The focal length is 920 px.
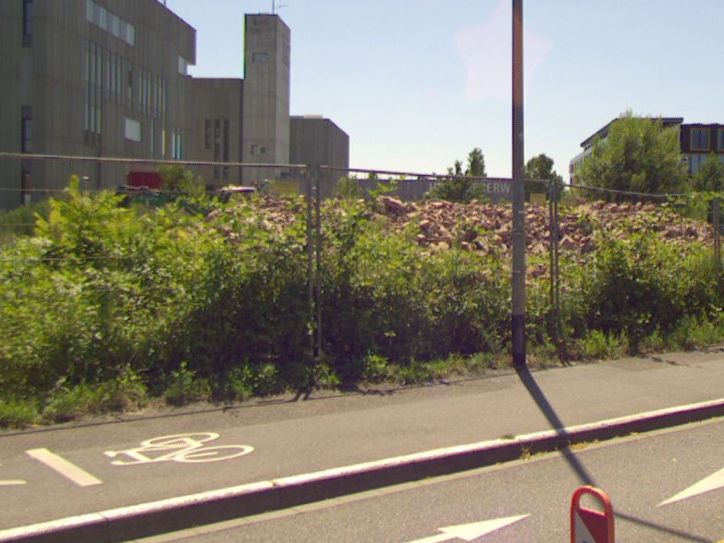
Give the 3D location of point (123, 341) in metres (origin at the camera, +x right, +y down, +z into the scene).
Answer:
(-1.97, 0.56, 7.86)

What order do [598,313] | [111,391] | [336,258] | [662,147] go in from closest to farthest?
[111,391], [336,258], [598,313], [662,147]

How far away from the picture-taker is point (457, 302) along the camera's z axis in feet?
33.1

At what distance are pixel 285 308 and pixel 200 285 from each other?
965mm

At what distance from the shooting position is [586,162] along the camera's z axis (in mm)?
59740

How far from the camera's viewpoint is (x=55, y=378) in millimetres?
7657

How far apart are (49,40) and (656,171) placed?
45.5 m

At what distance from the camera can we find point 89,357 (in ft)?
25.0

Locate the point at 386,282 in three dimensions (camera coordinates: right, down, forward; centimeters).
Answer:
(26, 11, 961)

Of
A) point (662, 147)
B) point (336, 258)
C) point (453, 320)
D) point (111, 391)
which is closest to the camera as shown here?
point (111, 391)

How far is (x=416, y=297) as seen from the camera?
9777 millimetres

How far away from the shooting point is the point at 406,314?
973 cm

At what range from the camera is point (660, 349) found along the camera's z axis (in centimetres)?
1118

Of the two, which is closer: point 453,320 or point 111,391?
point 111,391

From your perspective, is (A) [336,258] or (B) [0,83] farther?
(B) [0,83]

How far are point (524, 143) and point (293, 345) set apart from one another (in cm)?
324

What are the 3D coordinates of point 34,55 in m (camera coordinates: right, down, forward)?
(-24.24, -15.57, 69.95)

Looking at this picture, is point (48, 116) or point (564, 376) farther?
point (48, 116)

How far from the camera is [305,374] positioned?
8.36 meters

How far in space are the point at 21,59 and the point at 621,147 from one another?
4456 cm

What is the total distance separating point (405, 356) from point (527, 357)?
1513 mm

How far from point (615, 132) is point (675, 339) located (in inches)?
1900

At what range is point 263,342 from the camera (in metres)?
8.59
